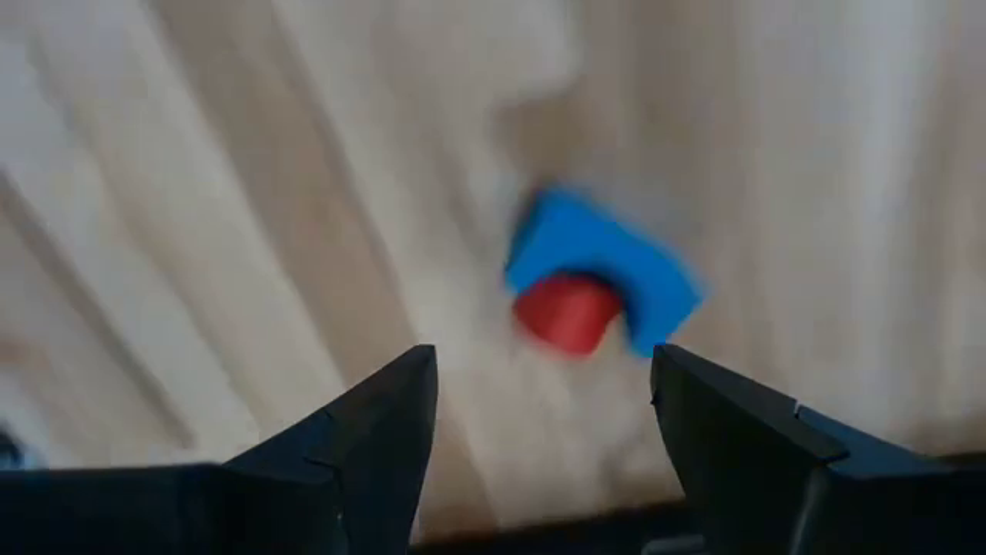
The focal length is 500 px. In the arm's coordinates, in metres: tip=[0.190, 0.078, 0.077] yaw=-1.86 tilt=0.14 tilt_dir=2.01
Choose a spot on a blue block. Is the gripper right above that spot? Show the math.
Blue block: pixel (618, 264)
Spot straight below the gripper: (554, 257)
Gap right in the image ≈ 0.020 m
Gap up in the image ≈ -0.002 m
Image right, in the arm's axes = (cos(yaw), sin(yaw)) = (cos(-1.86), sin(-1.86)) = (-0.285, -0.958)
Image up, in the arm's axes = (-sin(yaw), cos(yaw)) = (0.958, -0.285)
Move = gap right · image right + gap up · image up = 0.020 · (-0.285, -0.958) + (-0.002) · (0.958, -0.285) = (-0.008, -0.019) m
Goal = tip + move = (0.190, 0.078) + (-0.008, -0.019) = (0.182, 0.059) m
Length of the move = √((-0.008)² + (-0.019)²) = 0.021 m
Lined up (within 0.02 m)? 0.021 ≥ 0.02, so no
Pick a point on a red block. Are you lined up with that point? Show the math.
Red block: pixel (569, 313)
Spot straight below the gripper: (554, 257)
Gap right in the image ≈ 0.006 m
Gap up in the image ≈ -0.023 m
Image right, in the arm's axes = (cos(yaw), sin(yaw)) = (cos(-1.86), sin(-1.86)) = (-0.285, -0.958)
Image up, in the arm's axes = (-sin(yaw), cos(yaw)) = (0.958, -0.285)
Move = gap right · image right + gap up · image up = 0.006 · (-0.285, -0.958) + (-0.023) · (0.958, -0.285) = (-0.024, 0.001) m
Goal = tip + move = (0.190, 0.078) + (-0.024, 0.001) = (0.166, 0.079) m
Length of the move = √((-0.024)² + 0.001²) = 0.024 m
Lined up (within 0.02 m)? 0.024 ≥ 0.02, so no
